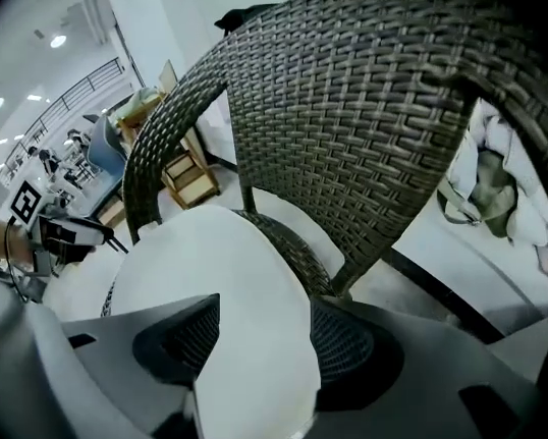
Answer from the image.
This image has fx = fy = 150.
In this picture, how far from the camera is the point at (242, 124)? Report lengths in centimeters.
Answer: 19.8
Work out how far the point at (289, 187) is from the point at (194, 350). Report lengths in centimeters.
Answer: 18.3
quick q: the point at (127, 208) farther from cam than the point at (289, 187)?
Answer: Yes.
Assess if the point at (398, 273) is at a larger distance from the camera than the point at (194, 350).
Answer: Yes.
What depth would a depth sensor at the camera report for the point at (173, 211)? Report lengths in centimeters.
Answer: 102.0
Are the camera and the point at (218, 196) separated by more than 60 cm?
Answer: Yes.
